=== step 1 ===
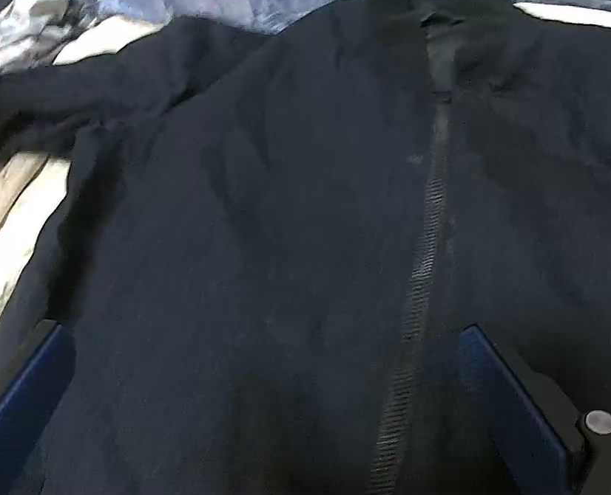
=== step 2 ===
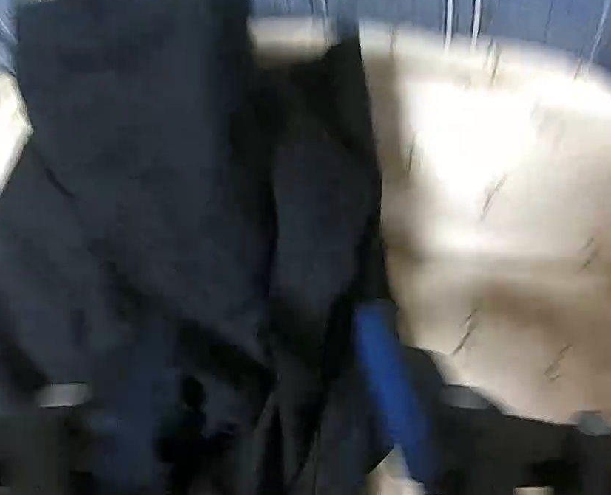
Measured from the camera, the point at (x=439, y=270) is 7 inches away.
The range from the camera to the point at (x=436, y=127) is 8 inches.
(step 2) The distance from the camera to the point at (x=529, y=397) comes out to 6 inches.
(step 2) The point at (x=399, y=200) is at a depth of 8 inches.
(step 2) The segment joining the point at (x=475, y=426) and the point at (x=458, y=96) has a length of 6 inches.
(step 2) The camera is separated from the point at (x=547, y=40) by 7 inches.
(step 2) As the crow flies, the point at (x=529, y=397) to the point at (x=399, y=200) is 4 inches.
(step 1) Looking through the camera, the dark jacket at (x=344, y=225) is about 9 inches away.
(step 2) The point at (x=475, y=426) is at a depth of 3 inches.
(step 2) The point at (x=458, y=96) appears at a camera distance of 8 inches.
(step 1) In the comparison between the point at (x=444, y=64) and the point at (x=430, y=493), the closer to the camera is the point at (x=430, y=493).
